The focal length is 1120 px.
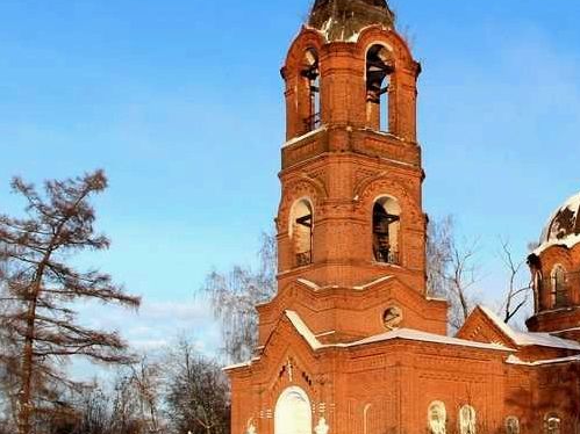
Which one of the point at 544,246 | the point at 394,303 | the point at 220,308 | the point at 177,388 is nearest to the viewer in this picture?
the point at 394,303

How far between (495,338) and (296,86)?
30.4 ft

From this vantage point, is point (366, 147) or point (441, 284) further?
point (441, 284)

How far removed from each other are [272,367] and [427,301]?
181 inches

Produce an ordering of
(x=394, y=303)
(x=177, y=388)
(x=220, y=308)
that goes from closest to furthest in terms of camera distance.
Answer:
1. (x=394, y=303)
2. (x=220, y=308)
3. (x=177, y=388)

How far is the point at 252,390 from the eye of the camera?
31.8 metres

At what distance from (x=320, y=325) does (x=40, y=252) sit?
8256 millimetres

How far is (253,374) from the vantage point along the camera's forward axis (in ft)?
104

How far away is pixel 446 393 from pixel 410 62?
9464mm

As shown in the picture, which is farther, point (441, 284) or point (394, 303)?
point (441, 284)

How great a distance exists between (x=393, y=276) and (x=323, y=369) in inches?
125

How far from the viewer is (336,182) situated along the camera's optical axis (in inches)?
1182

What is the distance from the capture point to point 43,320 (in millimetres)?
31740

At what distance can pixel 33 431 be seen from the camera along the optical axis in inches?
1565

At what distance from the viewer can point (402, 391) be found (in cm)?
2759

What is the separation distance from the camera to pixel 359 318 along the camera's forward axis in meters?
29.6

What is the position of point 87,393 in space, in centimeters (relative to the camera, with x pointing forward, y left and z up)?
(3407, 589, -519)

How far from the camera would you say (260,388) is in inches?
1233

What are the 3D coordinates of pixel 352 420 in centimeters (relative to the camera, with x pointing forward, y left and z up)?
(2872, -161, -518)

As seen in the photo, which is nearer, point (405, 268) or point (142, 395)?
point (405, 268)

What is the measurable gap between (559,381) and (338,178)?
339 inches

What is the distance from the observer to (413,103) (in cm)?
3191

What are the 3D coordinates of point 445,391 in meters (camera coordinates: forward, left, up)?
(28.71, -4.00, -4.49)
